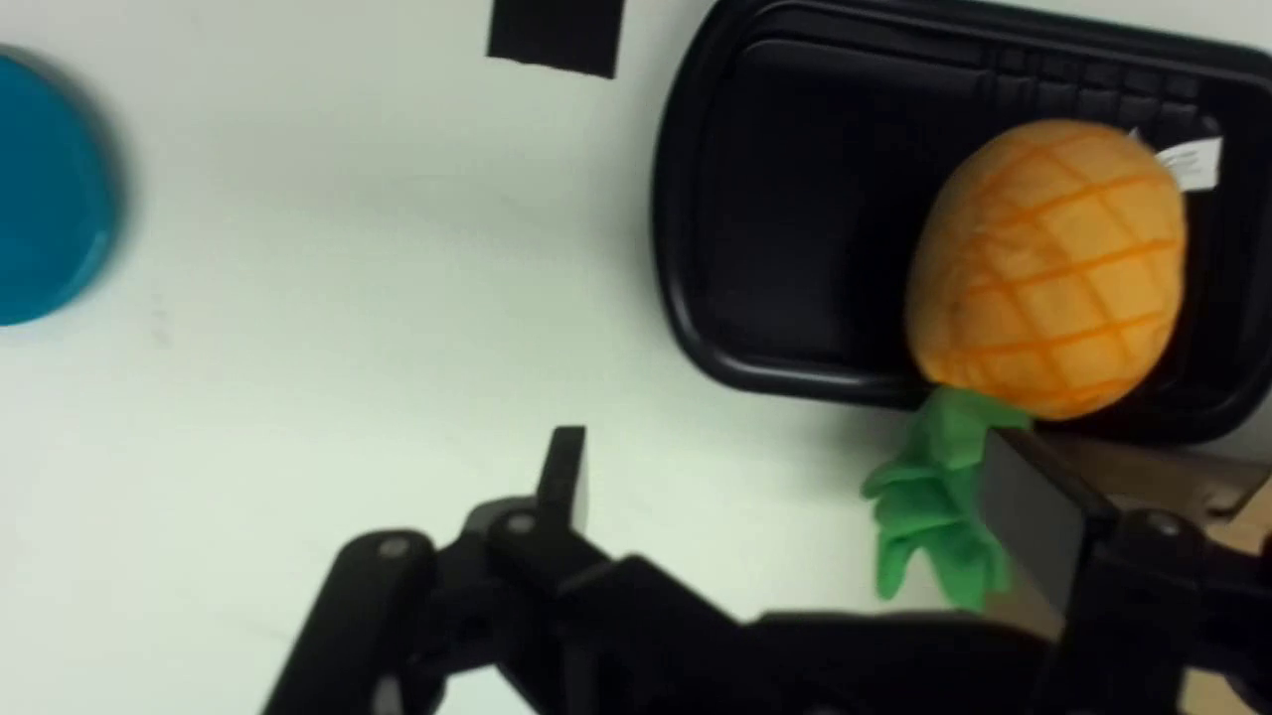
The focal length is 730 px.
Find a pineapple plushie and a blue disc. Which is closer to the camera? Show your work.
Pineapple plushie: at (1053, 268), depth ≈ 22.1 cm
Blue disc: at (45, 190), depth ≈ 26.2 cm
Comparison: 22.1 < 26.2
Closer: pineapple plushie
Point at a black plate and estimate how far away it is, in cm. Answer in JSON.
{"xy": [784, 227], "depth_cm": 29.1}
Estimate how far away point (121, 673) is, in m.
0.289
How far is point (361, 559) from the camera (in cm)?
10.5
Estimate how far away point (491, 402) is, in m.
0.289
